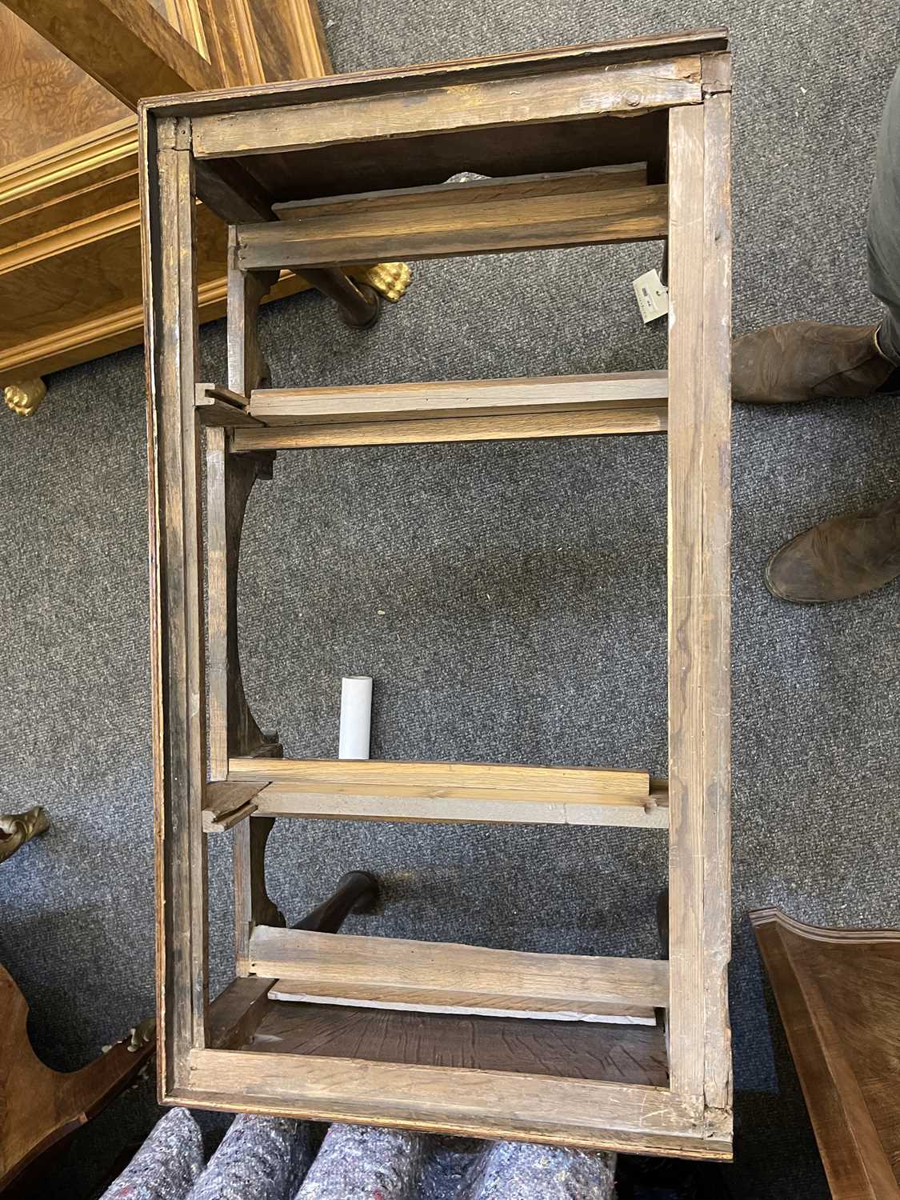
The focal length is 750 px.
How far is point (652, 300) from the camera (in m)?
1.325
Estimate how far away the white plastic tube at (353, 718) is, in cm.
140.1
